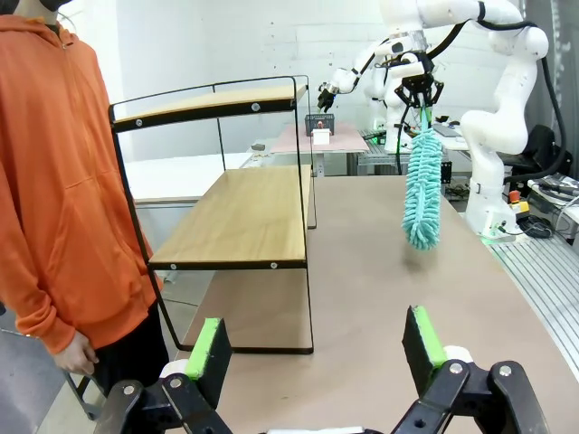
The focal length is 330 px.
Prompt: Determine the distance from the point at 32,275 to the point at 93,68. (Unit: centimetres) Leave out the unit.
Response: 46.4

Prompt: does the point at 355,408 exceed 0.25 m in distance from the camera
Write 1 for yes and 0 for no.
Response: 1

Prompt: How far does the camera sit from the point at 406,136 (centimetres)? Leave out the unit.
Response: 213.8

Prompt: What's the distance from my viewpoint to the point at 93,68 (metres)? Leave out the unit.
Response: 0.587

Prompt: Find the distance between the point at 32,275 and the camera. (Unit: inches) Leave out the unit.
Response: 17.3

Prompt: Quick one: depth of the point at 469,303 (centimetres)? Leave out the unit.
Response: 49.9

